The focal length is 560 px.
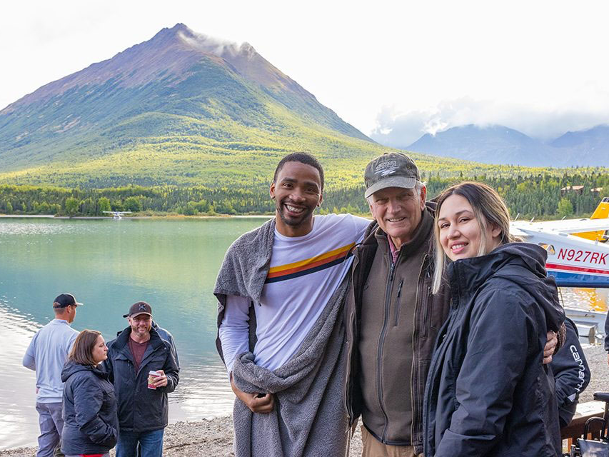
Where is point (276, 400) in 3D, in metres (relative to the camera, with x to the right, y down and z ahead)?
(-0.12, 0.72, 2.35)

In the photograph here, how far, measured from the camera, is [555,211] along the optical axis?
207 ft

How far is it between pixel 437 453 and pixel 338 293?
2.78 feet

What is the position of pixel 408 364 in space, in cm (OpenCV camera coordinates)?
(39, 50, 209)

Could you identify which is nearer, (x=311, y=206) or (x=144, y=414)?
(x=311, y=206)

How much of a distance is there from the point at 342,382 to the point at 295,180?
0.87m

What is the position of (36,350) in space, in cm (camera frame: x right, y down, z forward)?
(-252, 115, 523)

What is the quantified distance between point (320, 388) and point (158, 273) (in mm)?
30500

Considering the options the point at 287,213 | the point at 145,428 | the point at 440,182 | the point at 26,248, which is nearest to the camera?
the point at 287,213

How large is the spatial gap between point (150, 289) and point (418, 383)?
25206 mm

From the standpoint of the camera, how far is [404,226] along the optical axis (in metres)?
2.19

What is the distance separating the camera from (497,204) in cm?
183

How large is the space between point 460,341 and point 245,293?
3.58 feet

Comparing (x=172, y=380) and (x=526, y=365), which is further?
(x=172, y=380)

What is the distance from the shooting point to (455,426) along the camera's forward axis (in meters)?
1.61

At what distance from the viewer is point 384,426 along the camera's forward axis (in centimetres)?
219

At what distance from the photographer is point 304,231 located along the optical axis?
8.06 ft

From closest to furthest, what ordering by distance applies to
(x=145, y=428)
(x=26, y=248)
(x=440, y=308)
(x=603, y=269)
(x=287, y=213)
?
(x=440, y=308) < (x=287, y=213) < (x=145, y=428) < (x=603, y=269) < (x=26, y=248)

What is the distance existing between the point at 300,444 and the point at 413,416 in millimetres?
490

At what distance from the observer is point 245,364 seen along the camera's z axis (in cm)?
238

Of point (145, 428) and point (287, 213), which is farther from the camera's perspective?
point (145, 428)

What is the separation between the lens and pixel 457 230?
185 cm

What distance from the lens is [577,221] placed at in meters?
21.4
